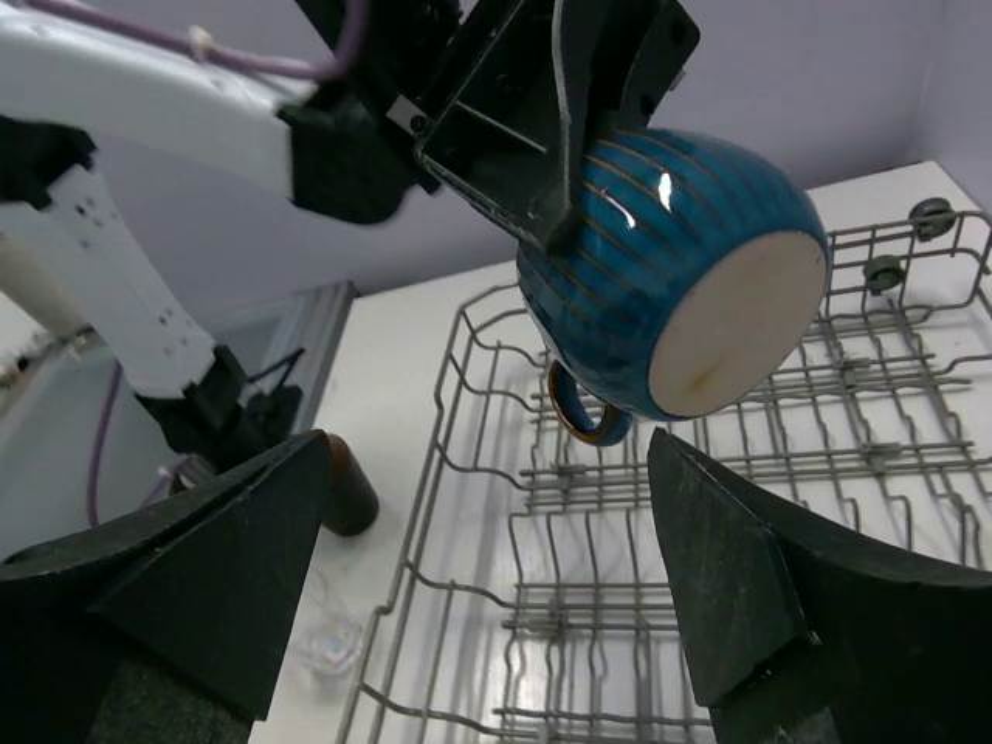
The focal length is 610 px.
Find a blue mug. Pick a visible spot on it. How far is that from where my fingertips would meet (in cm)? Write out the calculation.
Where the fingertips would meet: at (486, 444), depth ≈ 14.9 cm
Blue mug: at (690, 285), depth ≈ 15.4 cm
Ahead = object depth - fingertip depth = 15.4 - 14.9 = 0.5 cm
Right of the fingertips ≈ 5.1 cm
Down from the fingertips ≈ -3.9 cm
Straight-line distance = √(ahead² + right² + down²) = √(0.5² + 5.1² + (-3.9)²) = 6.4 cm
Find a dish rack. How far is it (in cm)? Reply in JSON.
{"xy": [524, 626], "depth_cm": 43.7}
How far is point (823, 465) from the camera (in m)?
0.45
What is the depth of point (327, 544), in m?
0.55
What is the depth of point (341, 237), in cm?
80.0
